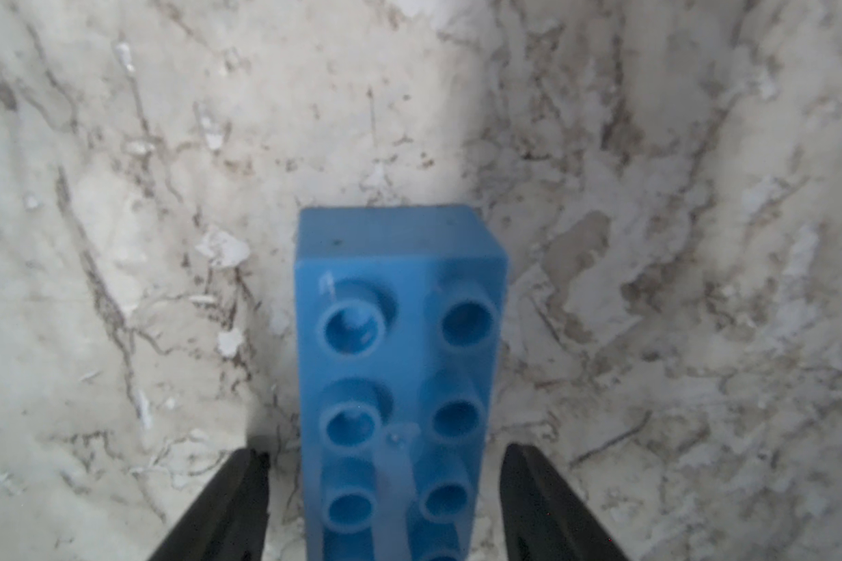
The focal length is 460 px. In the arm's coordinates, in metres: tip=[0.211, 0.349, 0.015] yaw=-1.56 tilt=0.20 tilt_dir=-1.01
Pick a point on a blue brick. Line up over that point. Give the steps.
Blue brick: at (398, 350)
Where the gripper would land: (376, 479)
Offset right in the picture ≈ 0.001 m
Offset up in the picture ≈ 0.038 m
Picture right, in the arm's axes = (cos(yaw), sin(yaw)) = (cos(-1.56), sin(-1.56)) = (0.011, -1.000)
Picture up, in the arm's axes = (-sin(yaw), cos(yaw)) = (1.000, 0.011)
Move = offset right × picture right + offset up × picture up = 0.001 × (0.011, -1.000) + 0.038 × (1.000, 0.011) = (0.038, -0.001) m
Target = tip + move = (0.211, 0.349) + (0.038, -0.001) = (0.249, 0.348) m
Length of the move = √(0.038² + (-0.001)²) = 0.038 m
Lined up already (within 0.02 m)? 0.038 ≥ 0.02, so no
